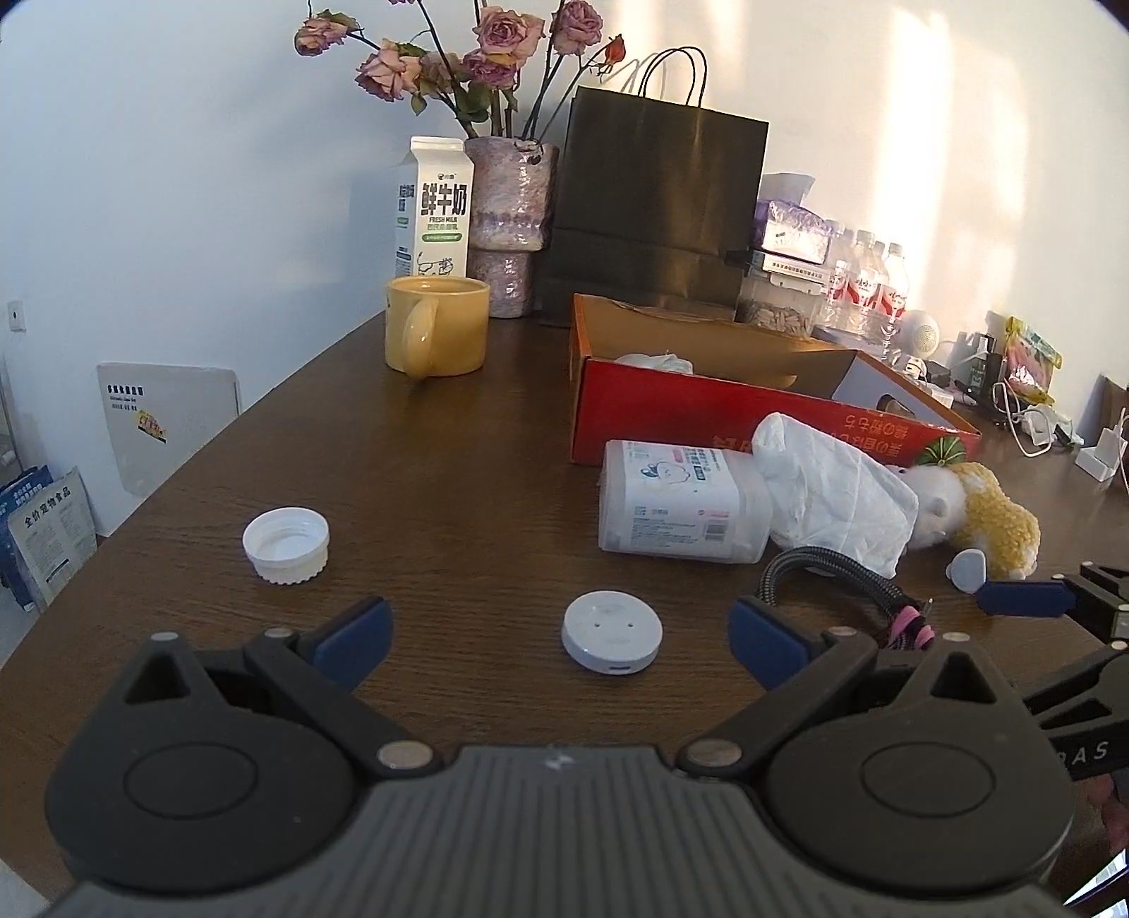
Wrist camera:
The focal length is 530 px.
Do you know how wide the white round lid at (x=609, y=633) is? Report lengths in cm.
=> About 3.9 cm, judging by the image.
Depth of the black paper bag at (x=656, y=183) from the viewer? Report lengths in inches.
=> About 23.2 in.
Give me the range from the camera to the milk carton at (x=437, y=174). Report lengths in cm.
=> Roughly 53.1 cm from the viewpoint.
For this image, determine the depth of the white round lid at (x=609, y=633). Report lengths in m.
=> 0.201 m.
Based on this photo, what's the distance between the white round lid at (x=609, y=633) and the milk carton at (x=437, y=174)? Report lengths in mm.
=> They're about 550 mm apart.
